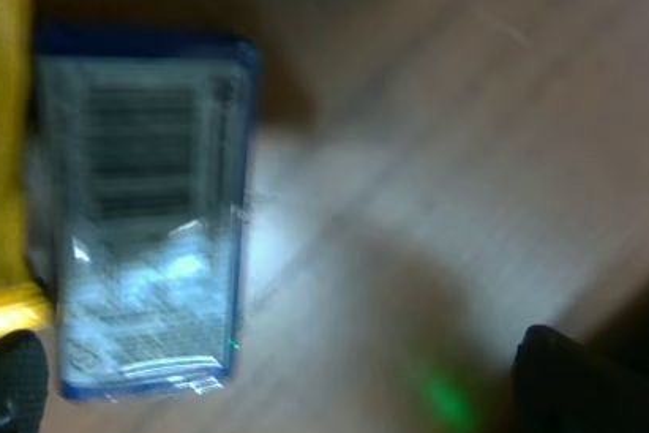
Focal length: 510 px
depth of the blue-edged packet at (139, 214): 9.6 centimetres.
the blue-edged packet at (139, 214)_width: 3.8 centimetres.
